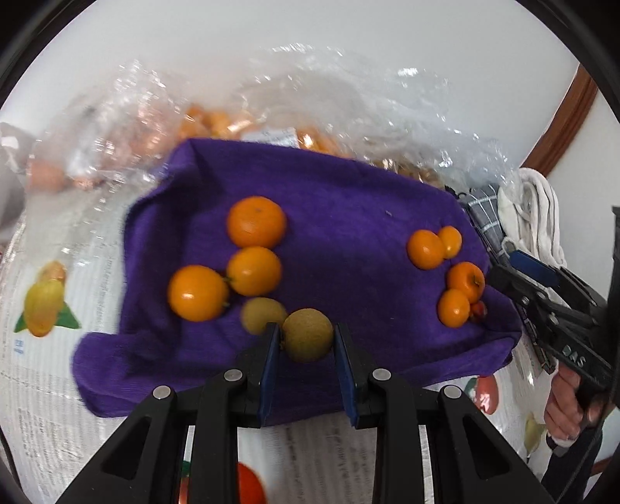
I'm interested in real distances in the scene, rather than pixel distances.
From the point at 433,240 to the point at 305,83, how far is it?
8.59 inches

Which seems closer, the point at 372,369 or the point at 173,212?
the point at 372,369

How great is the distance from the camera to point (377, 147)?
0.795 feet

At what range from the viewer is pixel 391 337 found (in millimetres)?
169

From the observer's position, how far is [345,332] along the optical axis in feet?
0.353

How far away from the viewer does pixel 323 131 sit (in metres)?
0.228

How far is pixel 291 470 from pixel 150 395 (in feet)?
0.331

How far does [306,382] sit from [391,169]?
25.2 centimetres

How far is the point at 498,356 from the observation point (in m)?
0.161

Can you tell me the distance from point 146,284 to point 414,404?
0.447 ft

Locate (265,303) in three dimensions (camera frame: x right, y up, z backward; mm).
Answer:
(-23, -20, -133)

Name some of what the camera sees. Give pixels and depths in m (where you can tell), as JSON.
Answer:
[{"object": "purple towel", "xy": [341, 202], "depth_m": 0.233}, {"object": "fruit-printed cover", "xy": [47, 302]}, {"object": "yellow-green round fruit", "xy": [307, 340], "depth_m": 0.111}]

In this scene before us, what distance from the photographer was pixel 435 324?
0.613ft

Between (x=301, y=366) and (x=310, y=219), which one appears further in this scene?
(x=310, y=219)

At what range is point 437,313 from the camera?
193mm

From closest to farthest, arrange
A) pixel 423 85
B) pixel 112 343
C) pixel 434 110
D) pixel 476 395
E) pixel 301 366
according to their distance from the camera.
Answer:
1. pixel 112 343
2. pixel 301 366
3. pixel 476 395
4. pixel 423 85
5. pixel 434 110

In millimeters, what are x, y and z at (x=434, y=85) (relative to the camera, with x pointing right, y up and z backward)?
(156, 223, -193)

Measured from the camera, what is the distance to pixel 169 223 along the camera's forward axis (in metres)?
0.142
